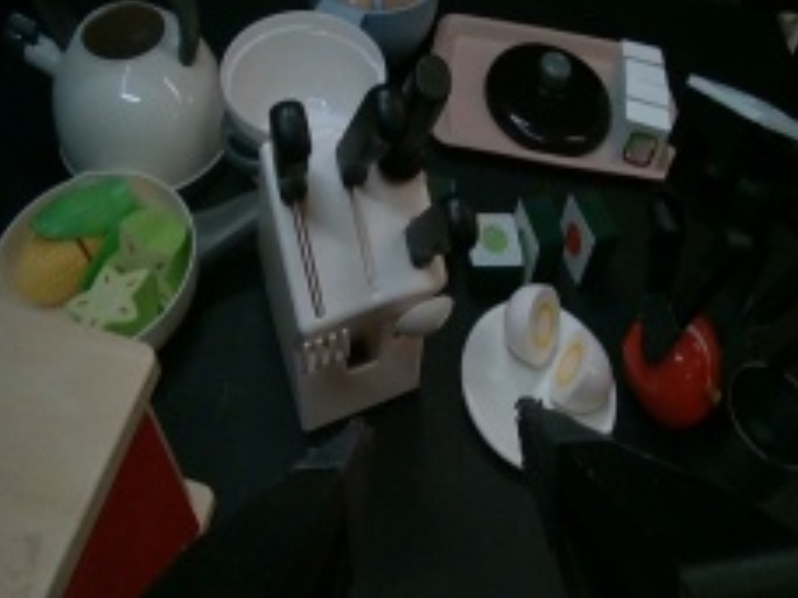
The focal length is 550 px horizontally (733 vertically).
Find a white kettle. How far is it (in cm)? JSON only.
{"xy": [138, 82], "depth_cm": 38.0}
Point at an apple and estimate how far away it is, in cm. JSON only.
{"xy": [680, 389], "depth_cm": 32.4}
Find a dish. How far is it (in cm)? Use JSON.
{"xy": [495, 382], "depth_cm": 34.6}
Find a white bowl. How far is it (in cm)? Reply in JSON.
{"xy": [1, 264], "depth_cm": 33.8}
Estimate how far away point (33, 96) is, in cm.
44.9
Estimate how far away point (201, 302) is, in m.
0.366
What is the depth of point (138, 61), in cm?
38.1
